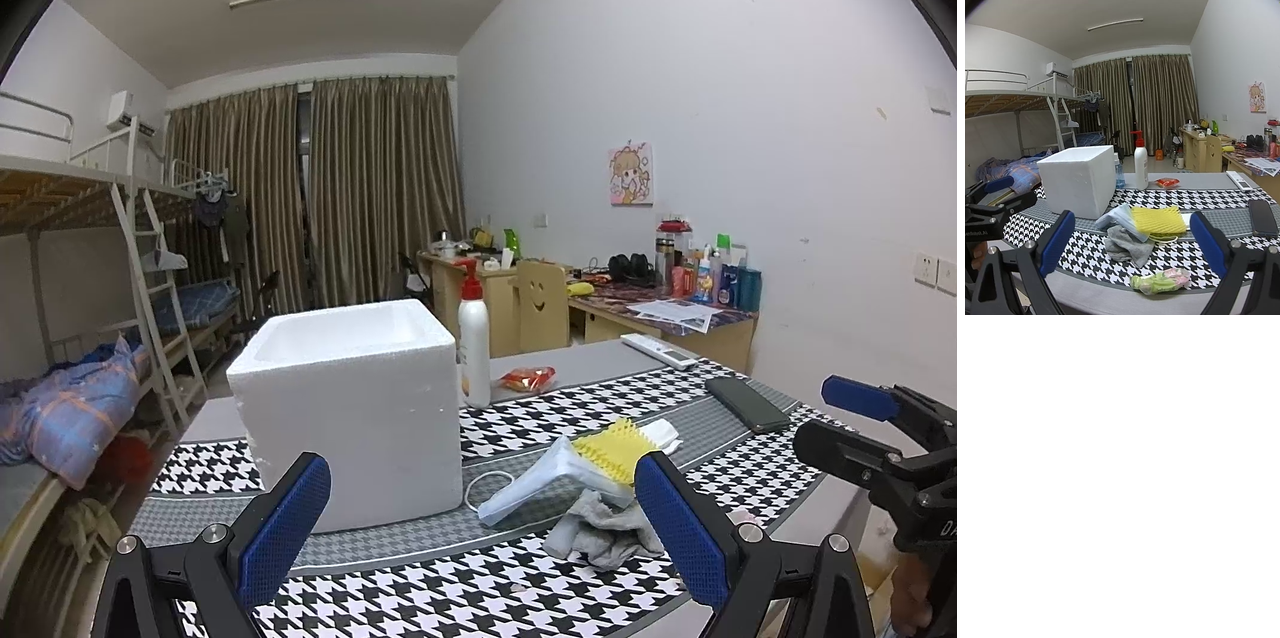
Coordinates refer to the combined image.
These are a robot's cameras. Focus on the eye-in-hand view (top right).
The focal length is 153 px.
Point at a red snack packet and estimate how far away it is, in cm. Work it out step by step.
Pixel: (1167, 183)
Edge pixels: (1155, 182), (1178, 182)
Span in pixels = 1178 - 1155 = 23 px
True span ≈ 8.4 cm
Depth = focal length * true span / span in pixels = 153 * 8.4 / 23 = 55.9 cm
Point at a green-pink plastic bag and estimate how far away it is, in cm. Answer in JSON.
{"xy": [1160, 280], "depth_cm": 16.8}
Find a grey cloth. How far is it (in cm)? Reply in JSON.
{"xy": [1128, 245], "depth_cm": 24.1}
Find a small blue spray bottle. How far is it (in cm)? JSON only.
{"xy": [1118, 172], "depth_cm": 54.3}
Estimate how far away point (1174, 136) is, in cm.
323.0
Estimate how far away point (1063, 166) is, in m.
0.336
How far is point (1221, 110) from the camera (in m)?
2.027
